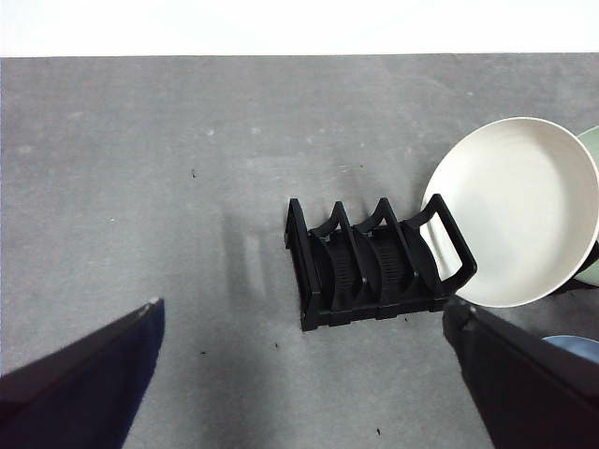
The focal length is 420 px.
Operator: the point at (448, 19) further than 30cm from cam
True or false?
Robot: True.
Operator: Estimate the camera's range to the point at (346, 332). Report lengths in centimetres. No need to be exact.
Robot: 46cm.
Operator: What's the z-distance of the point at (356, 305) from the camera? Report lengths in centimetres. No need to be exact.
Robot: 46cm.
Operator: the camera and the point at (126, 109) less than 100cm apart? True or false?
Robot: True.
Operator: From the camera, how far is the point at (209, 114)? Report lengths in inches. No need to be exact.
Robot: 26in.
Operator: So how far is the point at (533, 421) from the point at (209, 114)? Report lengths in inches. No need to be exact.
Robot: 25in.
